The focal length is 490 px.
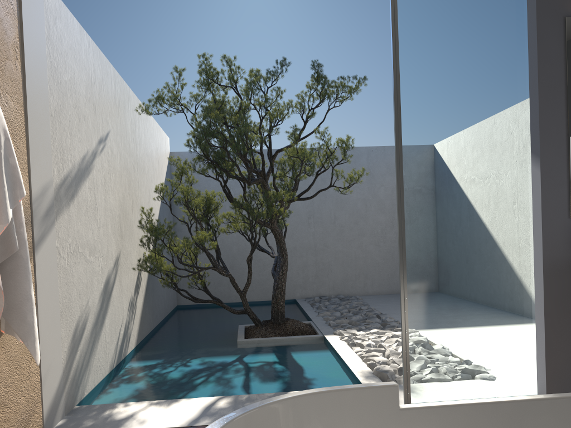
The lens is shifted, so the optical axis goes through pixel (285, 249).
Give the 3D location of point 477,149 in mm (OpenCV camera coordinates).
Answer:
(1253, -654, 3217)

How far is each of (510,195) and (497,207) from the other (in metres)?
0.12

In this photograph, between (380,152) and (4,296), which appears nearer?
(4,296)

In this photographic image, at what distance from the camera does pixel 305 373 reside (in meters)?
4.36

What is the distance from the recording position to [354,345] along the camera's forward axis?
5156 millimetres

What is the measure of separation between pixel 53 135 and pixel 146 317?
3.27 metres

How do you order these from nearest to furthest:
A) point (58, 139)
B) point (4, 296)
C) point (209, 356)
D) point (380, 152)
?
point (4, 296) → point (58, 139) → point (209, 356) → point (380, 152)

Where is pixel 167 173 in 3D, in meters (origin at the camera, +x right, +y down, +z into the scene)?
(-2.02, -1.30, 8.43)

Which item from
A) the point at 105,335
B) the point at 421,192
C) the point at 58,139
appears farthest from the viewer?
the point at 105,335

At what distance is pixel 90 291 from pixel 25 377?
129 centimetres

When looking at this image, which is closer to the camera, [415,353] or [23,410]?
[23,410]

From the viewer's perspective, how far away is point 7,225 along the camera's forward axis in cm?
240

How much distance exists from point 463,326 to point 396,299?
529 centimetres

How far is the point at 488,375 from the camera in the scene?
326 centimetres

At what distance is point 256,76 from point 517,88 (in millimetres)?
3144

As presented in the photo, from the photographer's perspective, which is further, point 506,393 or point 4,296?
point 506,393

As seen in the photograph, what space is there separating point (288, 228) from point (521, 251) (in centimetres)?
596

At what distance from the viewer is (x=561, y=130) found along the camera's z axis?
314 cm

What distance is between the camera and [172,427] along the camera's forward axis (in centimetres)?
311

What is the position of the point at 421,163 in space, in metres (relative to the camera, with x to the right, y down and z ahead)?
(0.88, -0.56, 3.19)

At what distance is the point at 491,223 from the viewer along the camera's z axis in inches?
127

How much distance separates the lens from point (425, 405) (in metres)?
1.51

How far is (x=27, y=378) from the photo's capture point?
284 centimetres
